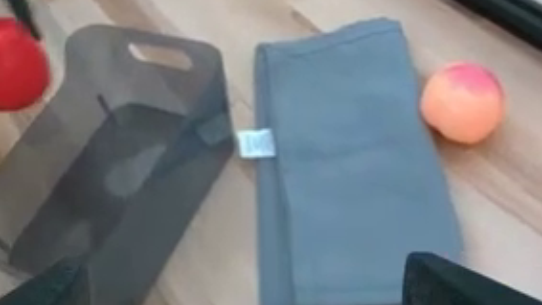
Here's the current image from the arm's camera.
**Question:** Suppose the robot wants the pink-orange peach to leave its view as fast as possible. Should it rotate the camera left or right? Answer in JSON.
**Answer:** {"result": "left"}

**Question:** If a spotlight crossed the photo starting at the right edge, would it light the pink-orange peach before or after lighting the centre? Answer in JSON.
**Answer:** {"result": "before"}

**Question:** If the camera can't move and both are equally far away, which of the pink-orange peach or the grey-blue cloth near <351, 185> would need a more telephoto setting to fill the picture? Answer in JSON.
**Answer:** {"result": "the pink-orange peach"}

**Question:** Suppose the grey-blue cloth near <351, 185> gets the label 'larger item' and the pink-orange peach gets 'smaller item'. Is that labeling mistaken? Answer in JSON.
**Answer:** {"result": "no"}

